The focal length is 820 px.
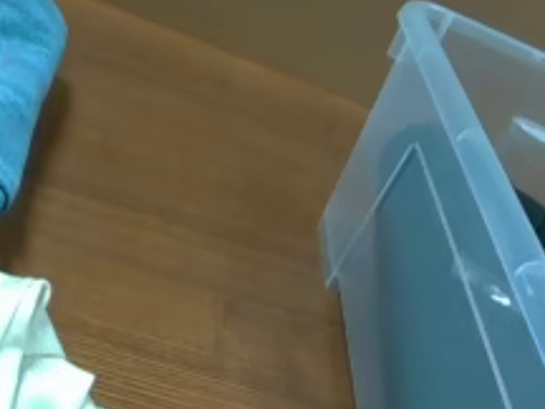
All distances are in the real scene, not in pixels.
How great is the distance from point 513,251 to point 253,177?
0.811 feet

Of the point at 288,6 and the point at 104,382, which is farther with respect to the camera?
the point at 288,6

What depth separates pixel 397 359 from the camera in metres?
0.335

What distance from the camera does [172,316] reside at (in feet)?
1.186

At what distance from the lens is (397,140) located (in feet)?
1.268

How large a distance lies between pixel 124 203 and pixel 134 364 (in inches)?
4.06

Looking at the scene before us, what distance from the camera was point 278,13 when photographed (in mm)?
593

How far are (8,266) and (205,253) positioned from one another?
0.102 m

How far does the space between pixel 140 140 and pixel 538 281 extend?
0.274m

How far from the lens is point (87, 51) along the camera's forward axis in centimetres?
51.4

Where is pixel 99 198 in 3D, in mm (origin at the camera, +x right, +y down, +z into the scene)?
(-86, -3, 403)

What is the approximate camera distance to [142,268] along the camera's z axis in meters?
0.377

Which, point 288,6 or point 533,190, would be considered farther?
point 288,6

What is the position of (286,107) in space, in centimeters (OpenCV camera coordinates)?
(0.9, -6.9, 57.8)

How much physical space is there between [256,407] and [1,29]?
8.71 inches

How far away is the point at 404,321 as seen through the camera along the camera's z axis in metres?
0.335

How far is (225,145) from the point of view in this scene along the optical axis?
49.9cm

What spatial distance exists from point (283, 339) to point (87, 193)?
0.119m

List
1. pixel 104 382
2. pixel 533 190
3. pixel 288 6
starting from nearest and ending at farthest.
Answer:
pixel 104 382 < pixel 533 190 < pixel 288 6

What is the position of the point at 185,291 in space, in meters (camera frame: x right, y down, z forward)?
(-0.041, 0.039, 0.378)

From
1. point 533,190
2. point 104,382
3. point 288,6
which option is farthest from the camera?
point 288,6

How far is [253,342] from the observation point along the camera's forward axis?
0.373 meters
